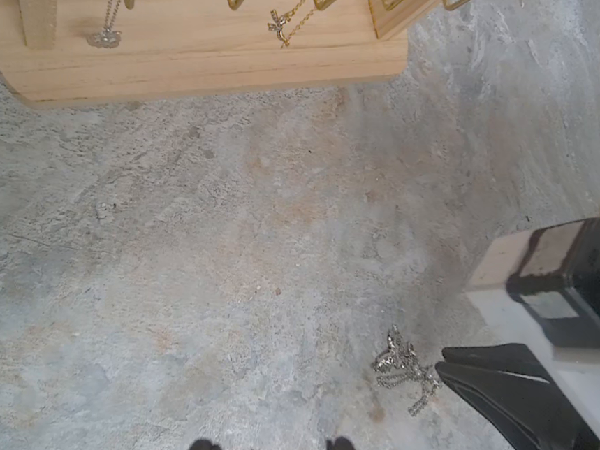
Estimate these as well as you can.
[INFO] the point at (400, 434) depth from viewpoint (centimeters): 29.2
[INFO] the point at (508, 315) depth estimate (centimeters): 17.9
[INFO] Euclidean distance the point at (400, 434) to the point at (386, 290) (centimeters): 7.9
